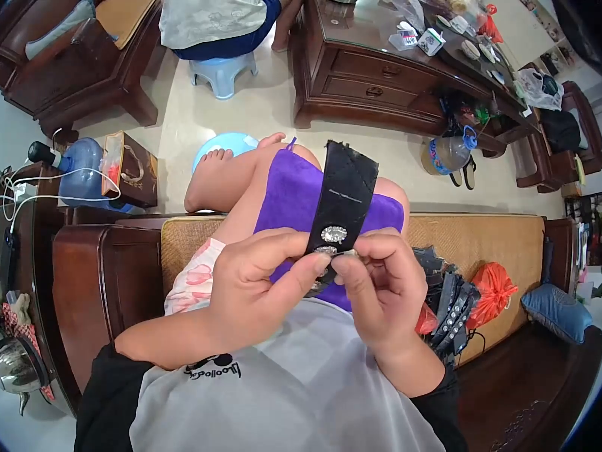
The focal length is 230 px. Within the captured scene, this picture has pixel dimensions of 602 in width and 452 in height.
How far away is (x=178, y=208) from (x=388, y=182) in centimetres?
85.4

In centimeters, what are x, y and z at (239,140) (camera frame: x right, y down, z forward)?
(-20.2, -28.7, 72.3)

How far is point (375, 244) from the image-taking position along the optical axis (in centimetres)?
16.5

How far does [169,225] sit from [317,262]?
465 millimetres

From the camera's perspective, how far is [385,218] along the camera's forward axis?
415 mm

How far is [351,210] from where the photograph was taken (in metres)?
0.152

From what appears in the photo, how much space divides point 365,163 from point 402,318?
0.121 metres

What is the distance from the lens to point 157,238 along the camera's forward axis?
476 mm

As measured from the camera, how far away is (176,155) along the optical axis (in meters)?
0.901

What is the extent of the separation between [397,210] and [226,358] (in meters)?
0.371

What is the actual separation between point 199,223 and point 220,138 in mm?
362

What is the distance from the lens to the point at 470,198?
1.135 meters

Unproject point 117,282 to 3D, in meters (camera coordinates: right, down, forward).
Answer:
(-0.308, 0.097, 0.292)

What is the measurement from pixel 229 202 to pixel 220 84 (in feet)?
2.509

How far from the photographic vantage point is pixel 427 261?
567 mm

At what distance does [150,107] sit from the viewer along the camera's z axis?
77.7cm

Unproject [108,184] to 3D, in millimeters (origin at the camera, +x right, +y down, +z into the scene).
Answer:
(-648, -144, 572)

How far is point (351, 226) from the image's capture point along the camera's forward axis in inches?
6.20
